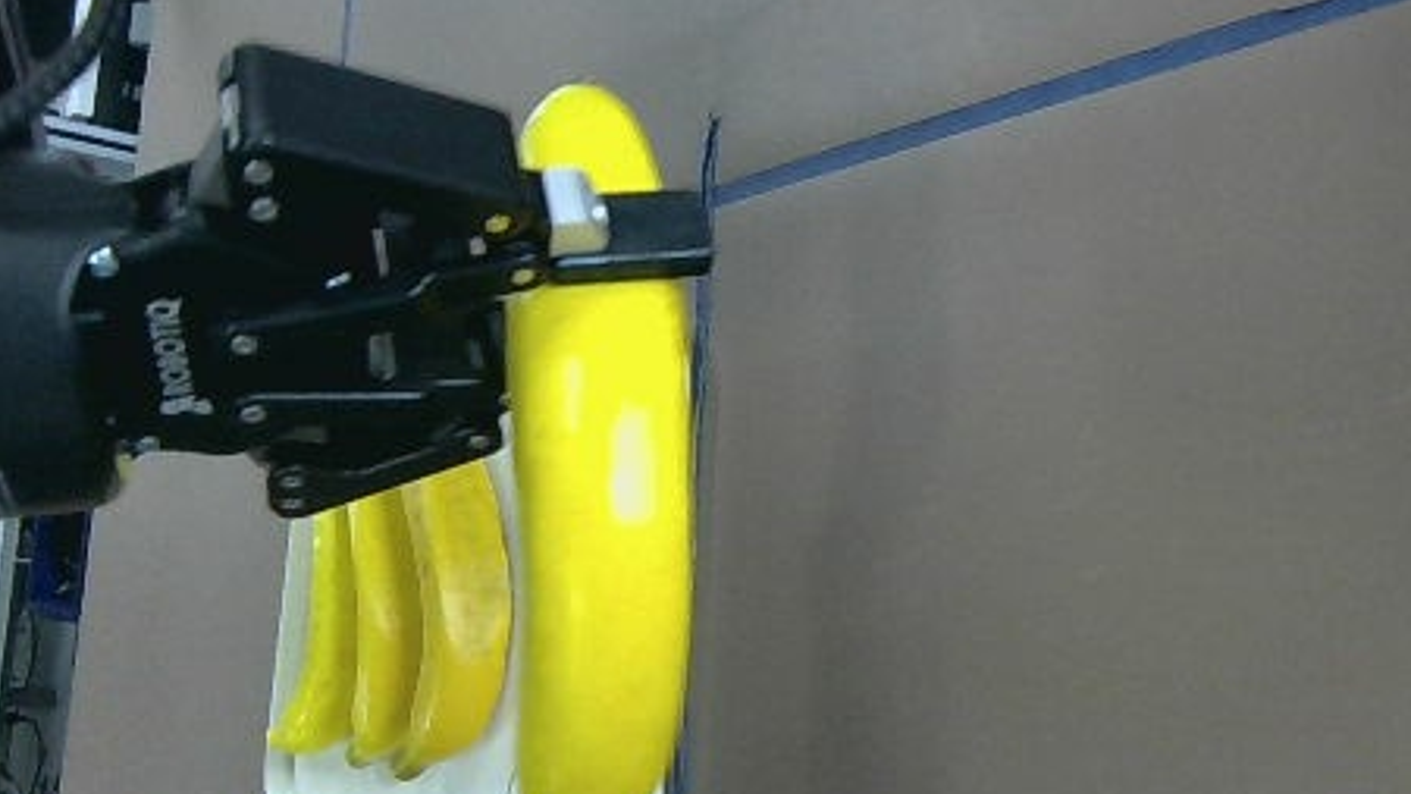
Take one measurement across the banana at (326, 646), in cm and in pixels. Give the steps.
Actual size ≈ 12.2 cm
Opposite edges: (304, 752), (349, 540)
Size in the image = √((349 − 304)² + (752 − 540)²) = 217 px
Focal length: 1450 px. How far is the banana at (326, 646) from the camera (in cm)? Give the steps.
Distance = focal length × actual size / size in the image = 1450 × 12.2 / 217 = 81.5 cm
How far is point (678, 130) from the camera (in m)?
0.678
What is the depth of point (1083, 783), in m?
0.464
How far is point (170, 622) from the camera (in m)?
1.026
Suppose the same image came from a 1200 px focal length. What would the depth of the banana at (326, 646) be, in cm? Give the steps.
Distance = focal length × actual size / size in the image = 1200 × 12.2 / 217 = 67.5 cm
